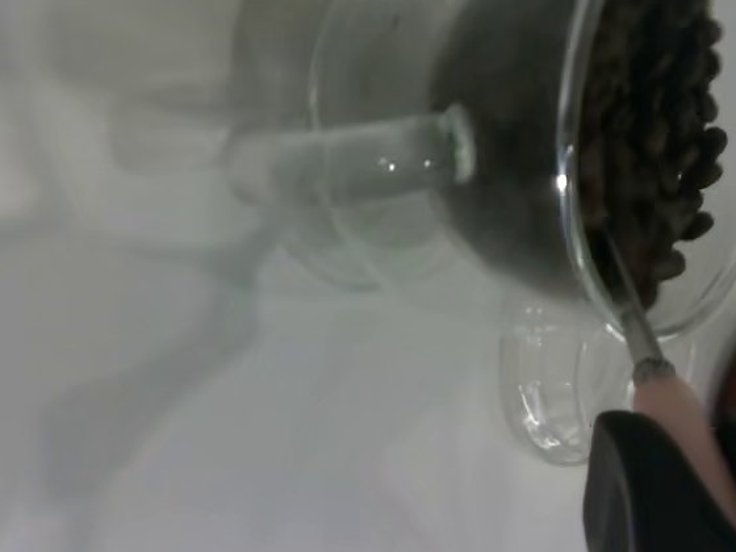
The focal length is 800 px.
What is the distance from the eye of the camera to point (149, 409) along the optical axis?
17.6 cm

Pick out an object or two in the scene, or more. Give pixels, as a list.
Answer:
- pink spoon (678, 413)

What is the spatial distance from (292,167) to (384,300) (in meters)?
0.049

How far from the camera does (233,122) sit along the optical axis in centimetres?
18.1

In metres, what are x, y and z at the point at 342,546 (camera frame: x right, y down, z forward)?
(-0.007, 0.075, 0.224)

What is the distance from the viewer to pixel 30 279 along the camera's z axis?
15.4 centimetres

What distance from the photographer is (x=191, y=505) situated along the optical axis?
0.613 ft

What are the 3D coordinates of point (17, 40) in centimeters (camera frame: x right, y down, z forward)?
(-6.3, -4.3, 14.7)

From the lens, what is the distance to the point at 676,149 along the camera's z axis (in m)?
0.174

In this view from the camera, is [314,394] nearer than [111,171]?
No

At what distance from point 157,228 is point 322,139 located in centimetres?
4.7

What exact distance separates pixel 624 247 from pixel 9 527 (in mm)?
133

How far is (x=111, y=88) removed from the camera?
0.527 ft

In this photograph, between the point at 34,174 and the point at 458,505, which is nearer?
the point at 34,174

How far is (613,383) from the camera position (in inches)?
12.26

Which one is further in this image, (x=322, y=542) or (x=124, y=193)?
(x=322, y=542)

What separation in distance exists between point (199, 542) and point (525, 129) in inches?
4.82

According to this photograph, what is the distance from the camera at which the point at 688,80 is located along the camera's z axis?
0.173 metres
